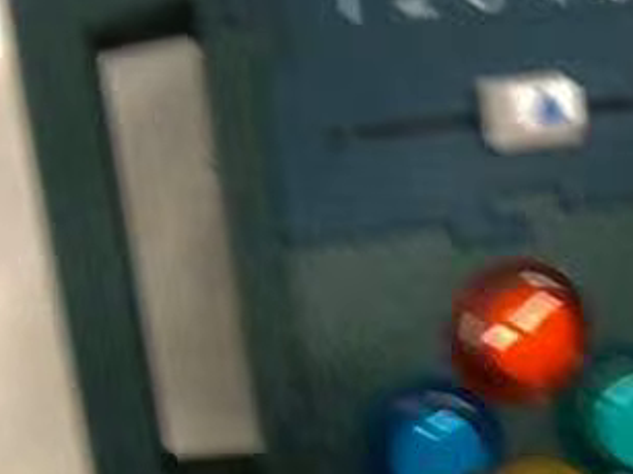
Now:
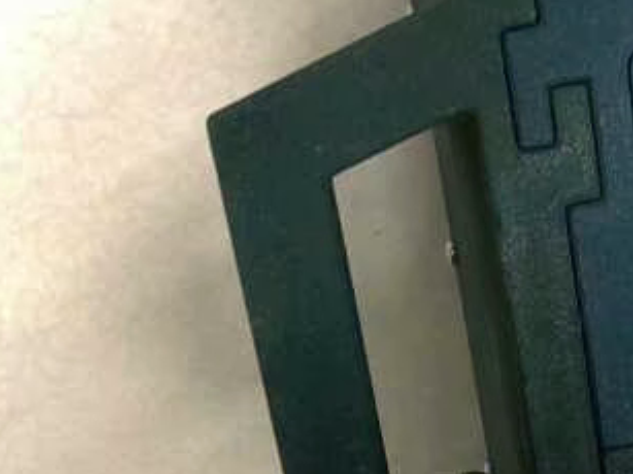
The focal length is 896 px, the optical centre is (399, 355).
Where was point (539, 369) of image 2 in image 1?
[238, 186]
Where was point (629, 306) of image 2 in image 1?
[302, 143]
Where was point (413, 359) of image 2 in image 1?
[176, 261]
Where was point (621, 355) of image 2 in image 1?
[297, 179]
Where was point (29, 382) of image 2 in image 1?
out of view
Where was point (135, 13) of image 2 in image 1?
out of view
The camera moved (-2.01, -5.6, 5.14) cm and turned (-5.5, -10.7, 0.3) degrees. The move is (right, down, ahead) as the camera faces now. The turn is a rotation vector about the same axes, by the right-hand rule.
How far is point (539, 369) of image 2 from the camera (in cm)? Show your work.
Match in image 1: (238, 186)
Lens distortion: small
Without the rotation = (238, 186) rotated by (5.5, 10.7, -0.3) degrees = (404, 99)
Disparity in y = 99 - 369 = -270 px
Pixels from centre = 99 - 355 = -256 px
Depth = (focal length * move down - pixels from centre * move ahead) / disparity = (896 * (-5.6) - (-256) * 5.14) / (-270) = (-5017.6 - (-1315.84)) / (-270) = -3701.76 / (-270) = 13.7 cm
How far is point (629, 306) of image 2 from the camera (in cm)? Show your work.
Match in image 1: (302, 143)
Lens distortion: small
Without the rotation = (302, 143) rotated by (5.5, 10.7, -0.3) degrees = (468, 50)
Disparity in y = 50 - 306 = -256 px
Pixels from centre = 50 - 355 = -305 px
Depth = (focal length * move down - pixels from centre * move ahead) / disparity = (896 * (-5.6) - (-305) * 5.14) / (-256) = (-5017.6 - (-1567.7)) / (-256) = -3449.9 / (-256) = 13.5 cm
